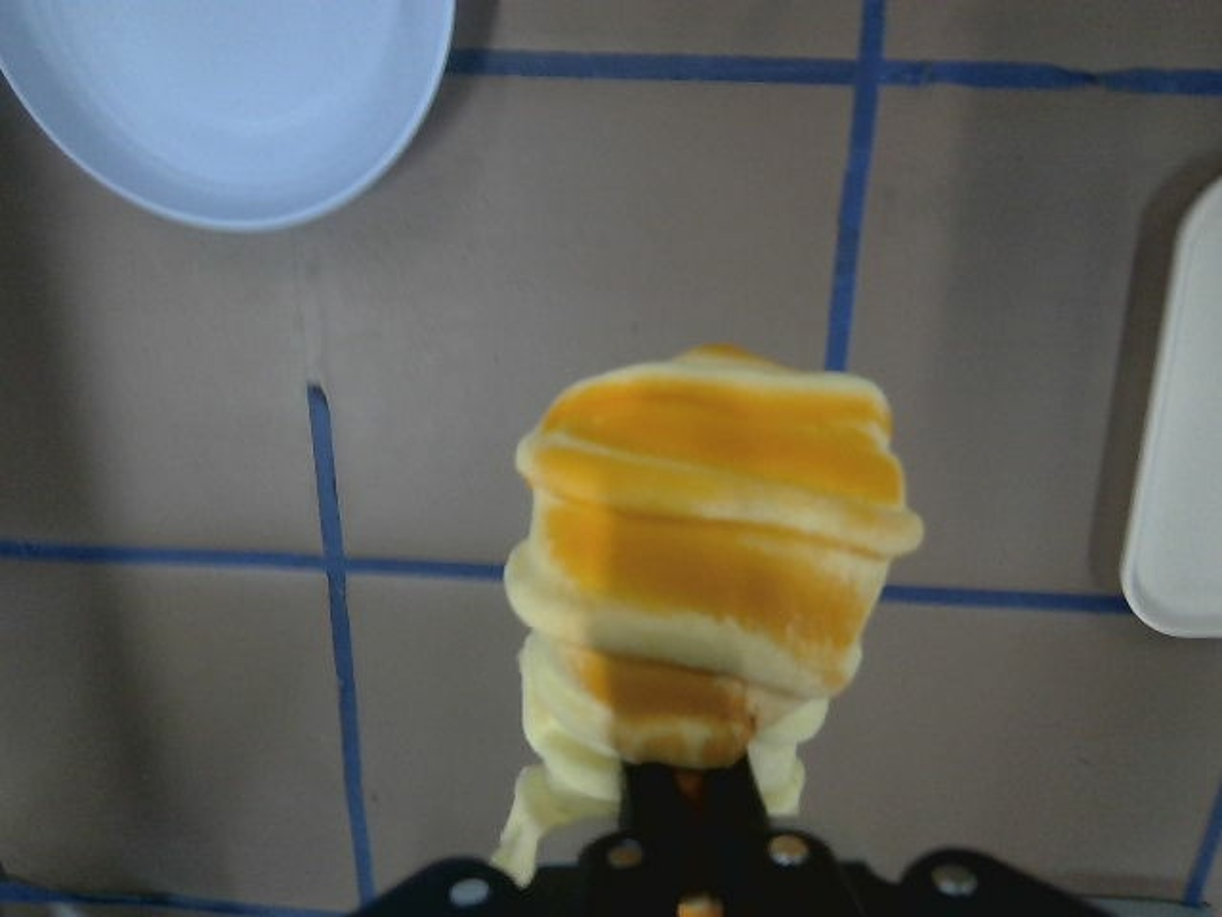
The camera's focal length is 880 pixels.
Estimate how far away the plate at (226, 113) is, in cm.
37.8
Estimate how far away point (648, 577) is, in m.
0.145
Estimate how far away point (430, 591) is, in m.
0.464
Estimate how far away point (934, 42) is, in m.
0.361
